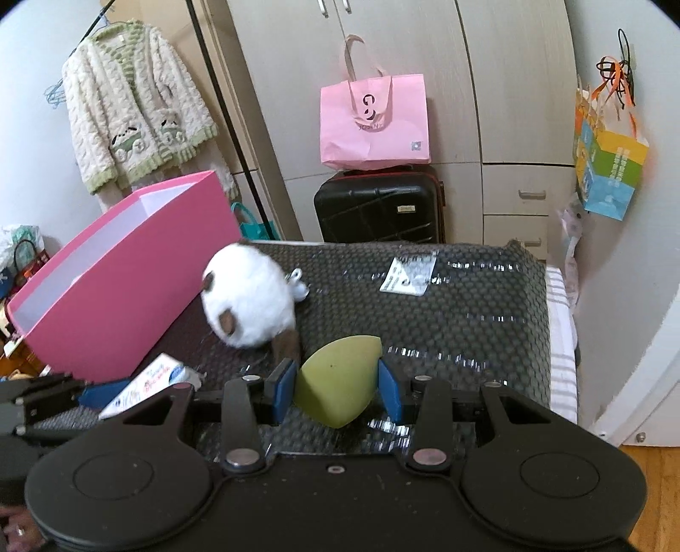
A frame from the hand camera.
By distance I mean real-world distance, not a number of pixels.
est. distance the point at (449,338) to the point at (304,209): 103.4 cm
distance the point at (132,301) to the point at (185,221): 10.5 cm
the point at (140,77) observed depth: 77.1 cm
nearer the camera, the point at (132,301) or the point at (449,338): the point at (449,338)
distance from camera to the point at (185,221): 30.9 cm
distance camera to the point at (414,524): 3.8 cm
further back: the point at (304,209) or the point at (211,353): the point at (304,209)
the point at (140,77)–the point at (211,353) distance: 114.0 cm
